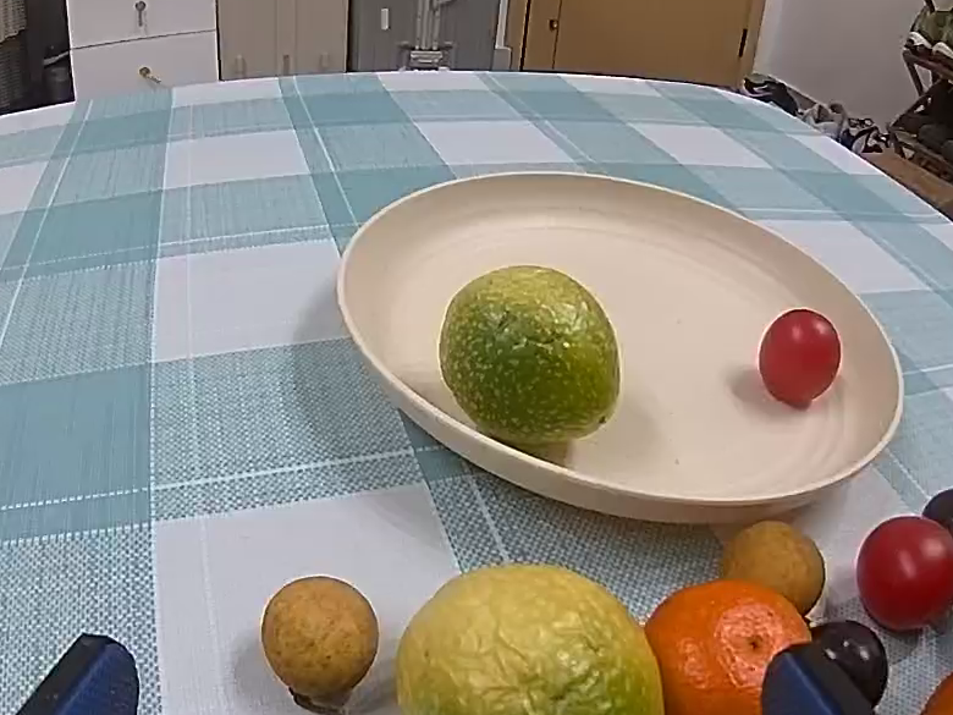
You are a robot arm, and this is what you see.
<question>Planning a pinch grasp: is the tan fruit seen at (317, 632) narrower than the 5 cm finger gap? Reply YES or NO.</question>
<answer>YES</answer>
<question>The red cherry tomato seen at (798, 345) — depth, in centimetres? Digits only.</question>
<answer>25.4</answer>
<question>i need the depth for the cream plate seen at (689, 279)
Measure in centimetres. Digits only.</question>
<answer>32.2</answer>
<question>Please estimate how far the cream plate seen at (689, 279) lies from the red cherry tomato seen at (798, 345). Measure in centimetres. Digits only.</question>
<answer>7.9</answer>
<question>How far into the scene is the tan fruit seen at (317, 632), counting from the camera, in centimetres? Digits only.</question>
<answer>16.3</answer>
